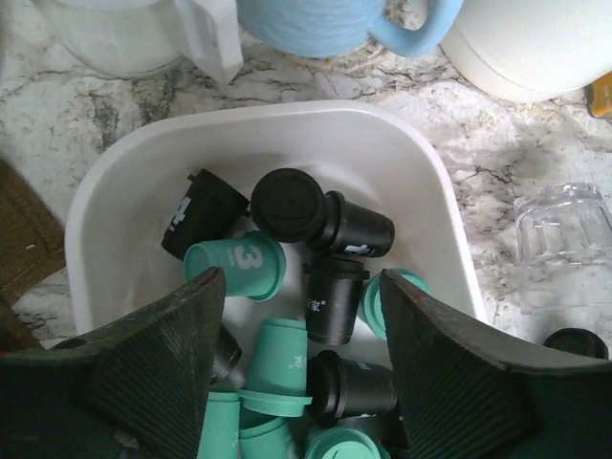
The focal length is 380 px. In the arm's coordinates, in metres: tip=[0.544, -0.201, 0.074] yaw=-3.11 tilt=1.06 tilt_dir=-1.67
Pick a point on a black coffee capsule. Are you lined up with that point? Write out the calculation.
Black coffee capsule: at (335, 284)
Spot straight below the gripper: (276, 279)
Offset right in the picture ≈ 0.028 m
Offset up in the picture ≈ -0.003 m
Picture right, in the arm's axes = (cos(yaw), sin(yaw)) = (cos(-3.11), sin(-3.11)) = (-1.000, -0.032)
Picture up, in the arm's axes = (-sin(yaw), cos(yaw)) = (0.032, -1.000)
Move = offset right · picture right + offset up · picture up = 0.028 · (-1.000, -0.032) + (-0.003) · (0.032, -1.000) = (-0.028, 0.002) m
New position = tip + move = (0.544, -0.201) + (-0.028, 0.002) = (0.516, -0.199) m
Distance to move = √((-0.028)² + 0.002²) = 0.028 m
Lined up (within 0.02 m)? 0.028 ≥ 0.02, so no
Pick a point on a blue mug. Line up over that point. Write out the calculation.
Blue mug: at (321, 29)
Spot straight below the gripper: (276, 279)
Offset right in the picture ≈ 0.022 m
Offset up in the picture ≈ 0.136 m
Picture right, in the arm's axes = (cos(yaw), sin(yaw)) = (cos(-3.11), sin(-3.11)) = (-1.000, -0.032)
Picture up, in the arm's axes = (-sin(yaw), cos(yaw)) = (0.032, -1.000)
Move = offset right · picture right + offset up · picture up = 0.022 · (-1.000, -0.032) + 0.136 · (0.032, -1.000) = (-0.018, -0.137) m
New position = tip + move = (0.544, -0.201) + (-0.018, -0.137) = (0.526, -0.338) m
Distance to move = √((-0.018)² + (-0.137)²) = 0.138 m
Lined up before the move (within 0.02 m)? 0.138 ≥ 0.02, so no
